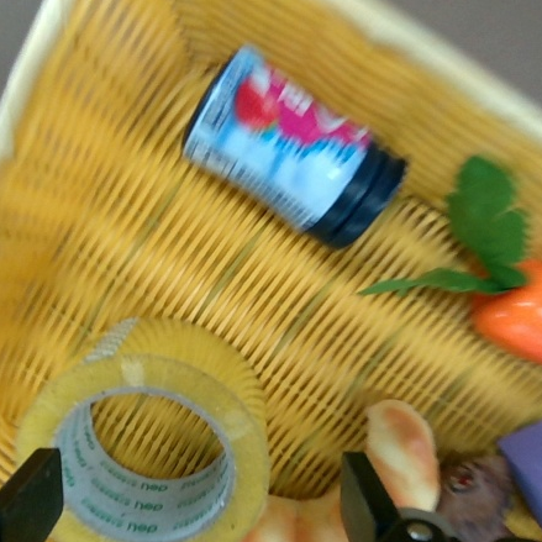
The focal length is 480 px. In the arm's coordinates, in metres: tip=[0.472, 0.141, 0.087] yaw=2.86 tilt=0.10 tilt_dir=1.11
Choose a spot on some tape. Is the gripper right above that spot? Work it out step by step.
Tape: at (187, 384)
Spot straight below the gripper: (212, 411)
Offset right in the image ≈ -0.010 m
Offset up in the image ≈ 0.013 m
Image right, in the arm's axes = (cos(yaw), sin(yaw)) = (cos(2.86), sin(2.86)) = (-0.961, 0.278)
Image up, in the arm's axes = (-sin(yaw), cos(yaw)) = (-0.278, -0.961)
Move = offset right × image right + offset up × image up = -0.010 × (-0.961, 0.278) + 0.013 × (-0.278, -0.961) = (0.006, -0.015) m
Goal = tip + move = (0.472, 0.141) + (0.006, -0.015) = (0.478, 0.126) m
Length of the move = √(0.006² + (-0.015)²) = 0.016 m
Lined up (within 0.02 m)? 0.016 < 0.02, so yes
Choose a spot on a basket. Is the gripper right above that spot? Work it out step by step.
Basket: at (82, 227)
Spot straight below the gripper: (212, 411)
Offset right in the image ≈ -0.065 m
Offset up in the image ≈ 0.074 m
Image right, in the arm's axes = (cos(yaw), sin(yaw)) = (cos(2.86), sin(2.86)) = (-0.961, 0.278)
Image up, in the arm's axes = (-sin(yaw), cos(yaw)) = (-0.278, -0.961)
Move = offset right × image right + offset up × image up = -0.065 × (-0.961, 0.278) + 0.074 × (-0.278, -0.961) = (0.042, -0.089) m
Goal = tip + move = (0.472, 0.141) + (0.042, -0.089) = (0.514, 0.052) m
Length of the move = √(0.042² + (-0.089)²) = 0.098 m
Lined up (within 0.02 m)? 0.098 ≥ 0.02, so no
